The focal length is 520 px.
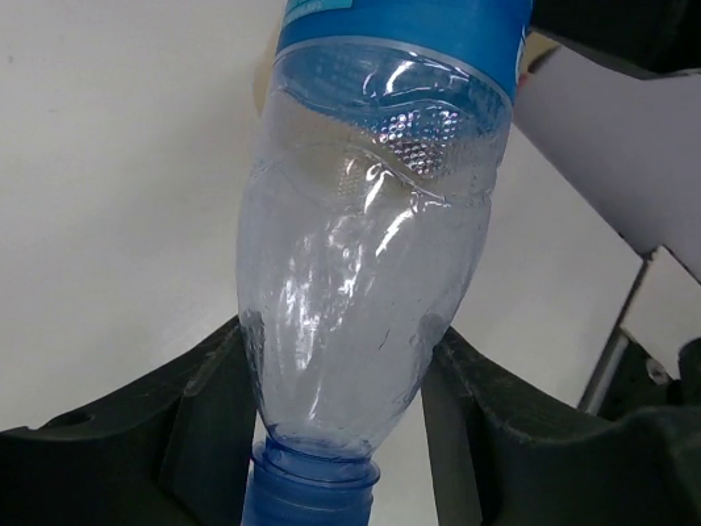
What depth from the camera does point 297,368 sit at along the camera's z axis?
107 mm

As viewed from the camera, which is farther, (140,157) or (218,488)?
(140,157)

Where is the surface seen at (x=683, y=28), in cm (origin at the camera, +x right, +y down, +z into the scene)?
(12.5, -8.8, 18.9)

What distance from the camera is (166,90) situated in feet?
1.392

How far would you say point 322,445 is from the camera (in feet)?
0.357

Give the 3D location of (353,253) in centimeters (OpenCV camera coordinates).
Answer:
(0.1, -0.2, 10.4)

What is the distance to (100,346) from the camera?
1.006ft

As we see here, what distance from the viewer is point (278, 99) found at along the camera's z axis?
0.118m

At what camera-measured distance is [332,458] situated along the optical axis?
112 millimetres

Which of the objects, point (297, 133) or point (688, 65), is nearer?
point (297, 133)

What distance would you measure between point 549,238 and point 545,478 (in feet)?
1.836

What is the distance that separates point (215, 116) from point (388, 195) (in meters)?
0.366

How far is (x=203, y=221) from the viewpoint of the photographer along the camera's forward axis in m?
0.380

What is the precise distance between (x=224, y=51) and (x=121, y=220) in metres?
0.212

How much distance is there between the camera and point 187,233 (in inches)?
14.53

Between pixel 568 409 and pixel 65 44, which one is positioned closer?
pixel 568 409

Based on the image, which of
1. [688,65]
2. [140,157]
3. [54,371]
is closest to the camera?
[688,65]

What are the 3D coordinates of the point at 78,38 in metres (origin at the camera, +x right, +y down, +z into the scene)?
(-0.216, -0.178, 0.410)

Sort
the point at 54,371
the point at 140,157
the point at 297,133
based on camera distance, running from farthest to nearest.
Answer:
the point at 140,157
the point at 54,371
the point at 297,133

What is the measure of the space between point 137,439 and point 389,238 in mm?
60

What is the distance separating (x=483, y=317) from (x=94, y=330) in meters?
0.312

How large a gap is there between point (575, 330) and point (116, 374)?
418mm

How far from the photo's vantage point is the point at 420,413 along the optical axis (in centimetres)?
38.2
